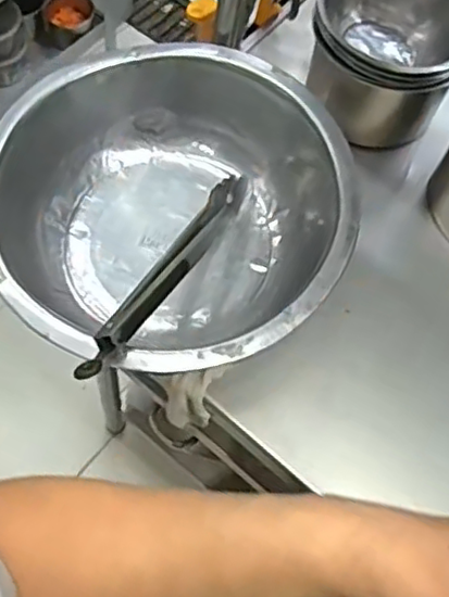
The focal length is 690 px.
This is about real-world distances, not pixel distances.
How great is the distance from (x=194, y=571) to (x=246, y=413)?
1.211 feet

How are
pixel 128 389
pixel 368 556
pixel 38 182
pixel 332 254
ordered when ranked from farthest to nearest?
pixel 128 389
pixel 38 182
pixel 332 254
pixel 368 556

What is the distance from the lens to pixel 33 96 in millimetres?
663

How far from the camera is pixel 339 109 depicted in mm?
805

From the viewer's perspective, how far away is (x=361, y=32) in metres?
0.80

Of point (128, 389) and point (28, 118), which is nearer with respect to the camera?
point (28, 118)

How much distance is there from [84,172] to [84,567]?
505 millimetres

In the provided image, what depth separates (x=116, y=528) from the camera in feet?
1.16

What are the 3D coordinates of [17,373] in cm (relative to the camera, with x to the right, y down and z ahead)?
(-49.1, 17.7, 163.4)

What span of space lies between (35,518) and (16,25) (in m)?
1.37

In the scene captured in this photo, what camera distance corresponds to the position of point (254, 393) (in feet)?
2.34

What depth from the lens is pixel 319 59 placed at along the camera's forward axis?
789 millimetres

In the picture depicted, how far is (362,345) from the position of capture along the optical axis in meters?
0.73

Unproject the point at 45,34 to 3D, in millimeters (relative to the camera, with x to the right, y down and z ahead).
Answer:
(-460, -679, 1681)

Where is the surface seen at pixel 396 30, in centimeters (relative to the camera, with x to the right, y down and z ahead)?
(20.3, -31.7, 80.2)

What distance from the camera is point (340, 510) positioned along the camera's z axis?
1.117 feet

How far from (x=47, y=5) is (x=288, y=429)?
1.35m

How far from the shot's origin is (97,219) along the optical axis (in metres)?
0.76

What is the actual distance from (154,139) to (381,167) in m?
0.28

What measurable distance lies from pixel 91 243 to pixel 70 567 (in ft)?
1.46

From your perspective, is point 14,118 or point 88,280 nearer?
point 14,118

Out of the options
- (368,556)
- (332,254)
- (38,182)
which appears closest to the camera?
(368,556)

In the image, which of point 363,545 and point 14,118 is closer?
point 363,545
